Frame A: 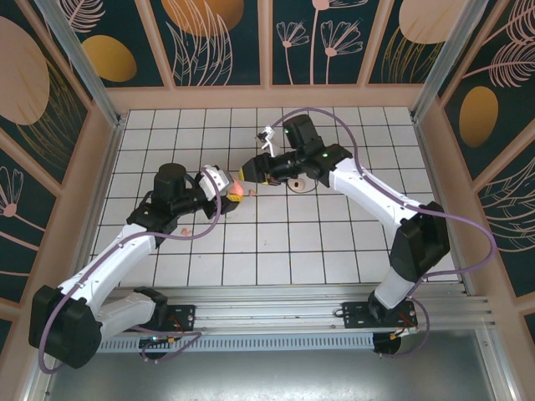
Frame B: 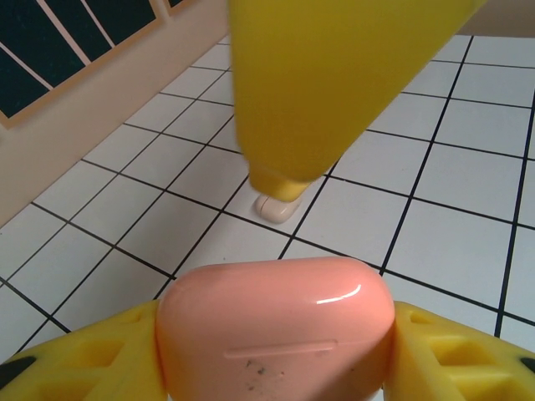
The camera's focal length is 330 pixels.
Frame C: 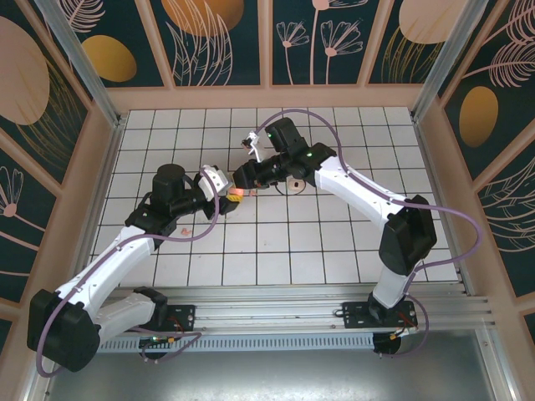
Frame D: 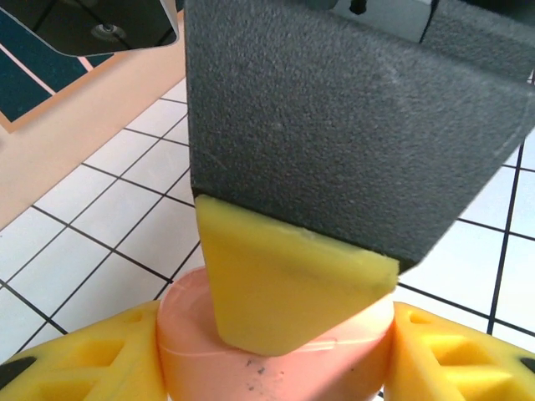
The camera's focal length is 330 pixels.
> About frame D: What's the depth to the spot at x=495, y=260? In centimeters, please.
About 31.7 cm
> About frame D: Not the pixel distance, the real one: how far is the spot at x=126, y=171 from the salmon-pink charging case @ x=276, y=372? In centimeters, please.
About 50.6 cm
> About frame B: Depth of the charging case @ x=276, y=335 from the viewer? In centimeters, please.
About 7.1 cm
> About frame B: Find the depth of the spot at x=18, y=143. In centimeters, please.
About 46.6 cm
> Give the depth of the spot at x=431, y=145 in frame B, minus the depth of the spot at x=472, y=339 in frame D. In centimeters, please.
35.0 cm
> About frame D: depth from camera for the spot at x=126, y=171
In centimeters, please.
About 51.7 cm
